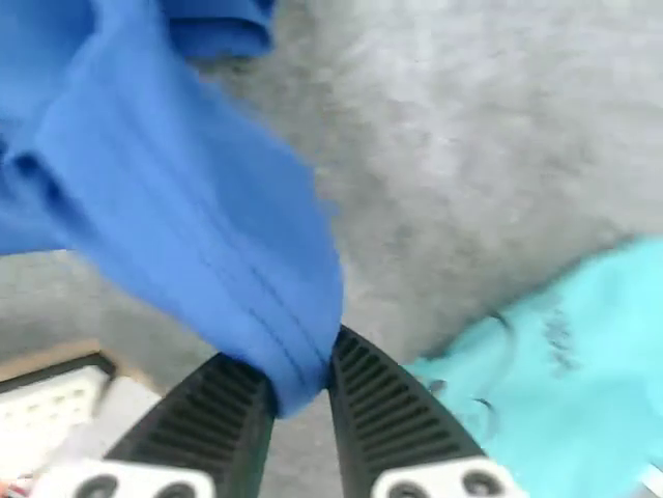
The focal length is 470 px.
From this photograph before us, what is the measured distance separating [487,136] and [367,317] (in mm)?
121

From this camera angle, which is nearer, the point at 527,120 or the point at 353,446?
the point at 353,446

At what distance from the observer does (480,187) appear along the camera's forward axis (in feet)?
0.863

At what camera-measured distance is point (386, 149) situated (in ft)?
0.812

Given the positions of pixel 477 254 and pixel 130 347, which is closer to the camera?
pixel 130 347

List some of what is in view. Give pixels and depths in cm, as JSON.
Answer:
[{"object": "teal shirt", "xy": [550, 385], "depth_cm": 28.3}]

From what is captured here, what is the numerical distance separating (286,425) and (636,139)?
0.870ft

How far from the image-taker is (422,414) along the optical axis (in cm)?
9.4

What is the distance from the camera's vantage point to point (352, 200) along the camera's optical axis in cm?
25.0

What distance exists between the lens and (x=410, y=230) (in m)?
0.260

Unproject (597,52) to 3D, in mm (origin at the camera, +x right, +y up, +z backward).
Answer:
(142, 109, -259)

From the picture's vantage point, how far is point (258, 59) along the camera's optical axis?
0.225m

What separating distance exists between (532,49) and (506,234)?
101 millimetres

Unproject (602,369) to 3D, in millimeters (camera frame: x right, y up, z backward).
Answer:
(161, -74, -289)

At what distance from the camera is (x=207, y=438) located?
3.44 inches

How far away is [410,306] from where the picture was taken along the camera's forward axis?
0.887ft

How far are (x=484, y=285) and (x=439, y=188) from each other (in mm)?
66

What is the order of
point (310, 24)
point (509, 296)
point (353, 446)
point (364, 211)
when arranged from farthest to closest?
1. point (509, 296)
2. point (364, 211)
3. point (310, 24)
4. point (353, 446)
